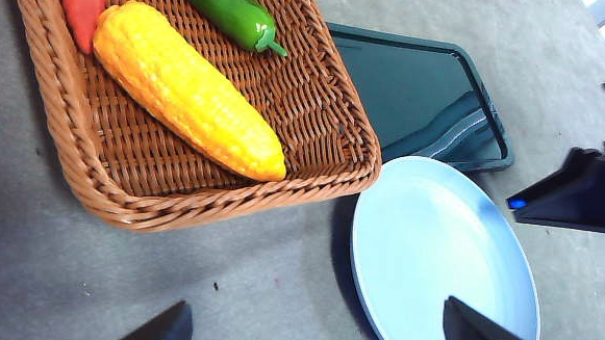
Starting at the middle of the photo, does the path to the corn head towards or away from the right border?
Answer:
away from
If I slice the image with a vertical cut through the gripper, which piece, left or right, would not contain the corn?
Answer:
right
